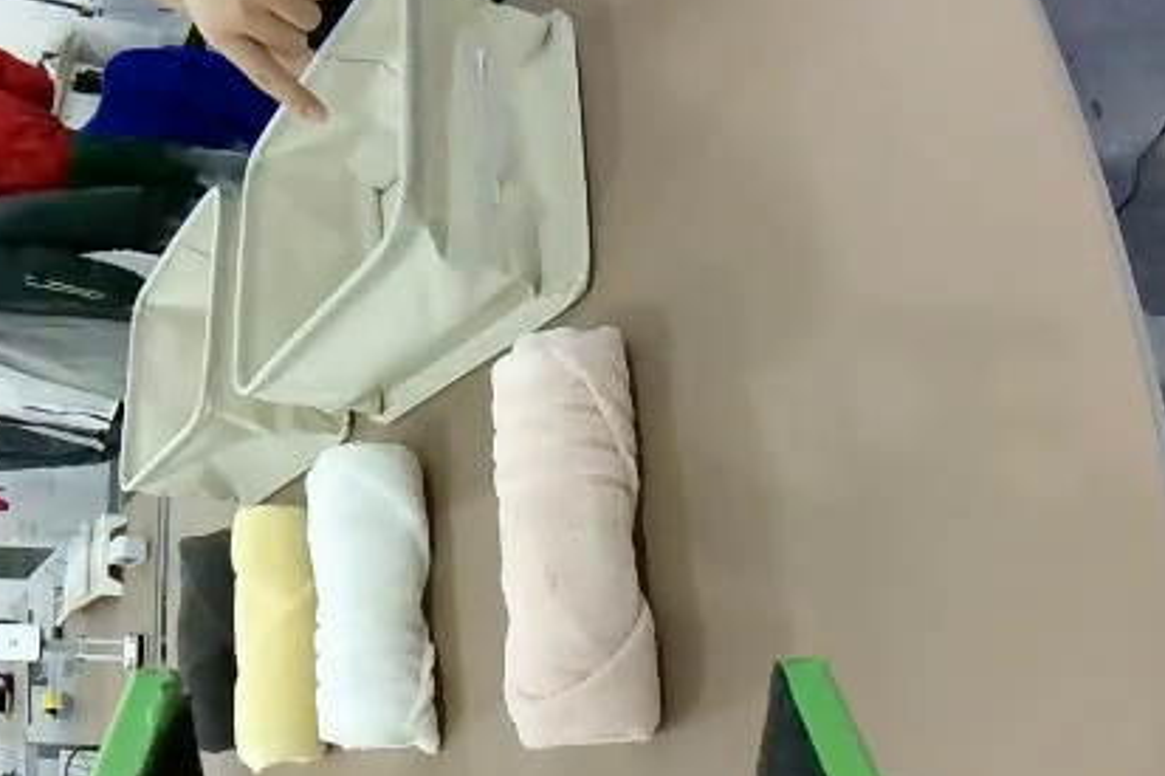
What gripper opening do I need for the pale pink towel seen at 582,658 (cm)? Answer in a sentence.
The real width of the pale pink towel seen at 582,658 is roughly 6.5 cm.
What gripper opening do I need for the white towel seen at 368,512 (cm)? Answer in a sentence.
The real width of the white towel seen at 368,512 is roughly 6.9 cm.
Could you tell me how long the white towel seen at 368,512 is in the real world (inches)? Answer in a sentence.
Measured end to end, the white towel seen at 368,512 is approximately 8.0 in.
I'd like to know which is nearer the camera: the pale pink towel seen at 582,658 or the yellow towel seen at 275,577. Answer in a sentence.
Of the pale pink towel seen at 582,658 and the yellow towel seen at 275,577, the camera is closer to the pale pink towel.
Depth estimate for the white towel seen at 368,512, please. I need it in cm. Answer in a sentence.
The white towel seen at 368,512 lies at roughly 68.6 cm from the camera.
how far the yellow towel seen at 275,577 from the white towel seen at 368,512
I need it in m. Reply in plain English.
Straight-line distance, the yellow towel seen at 275,577 to the white towel seen at 368,512: 0.181 m.
